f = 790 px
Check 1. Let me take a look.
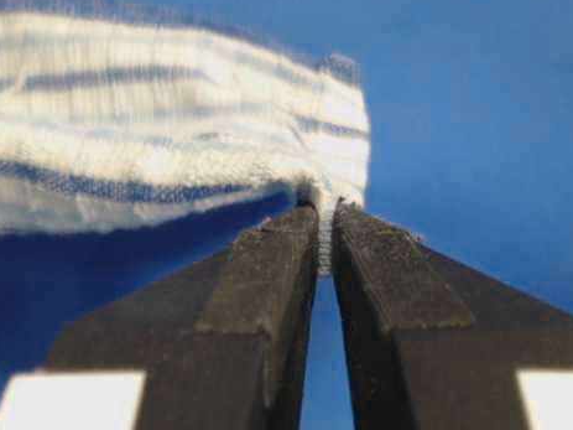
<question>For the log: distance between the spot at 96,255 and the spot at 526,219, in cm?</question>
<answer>14.0 cm</answer>
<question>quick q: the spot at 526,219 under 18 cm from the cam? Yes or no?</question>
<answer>no</answer>
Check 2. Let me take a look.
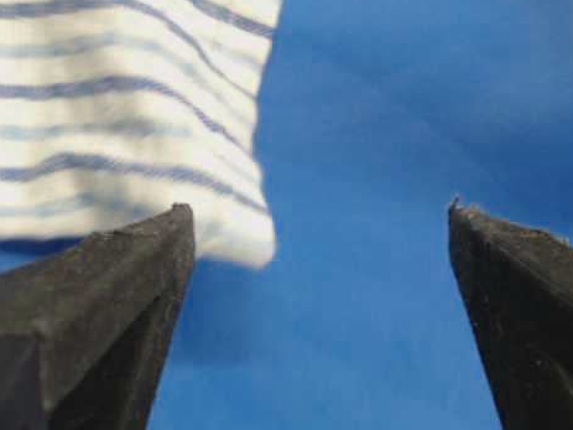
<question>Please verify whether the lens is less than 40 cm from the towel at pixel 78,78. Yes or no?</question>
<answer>yes</answer>
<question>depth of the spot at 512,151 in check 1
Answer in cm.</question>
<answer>27.0 cm</answer>
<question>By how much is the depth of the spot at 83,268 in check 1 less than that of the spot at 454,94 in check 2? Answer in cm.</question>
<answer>5.4 cm</answer>
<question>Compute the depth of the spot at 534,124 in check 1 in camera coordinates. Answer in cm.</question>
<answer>27.4 cm</answer>
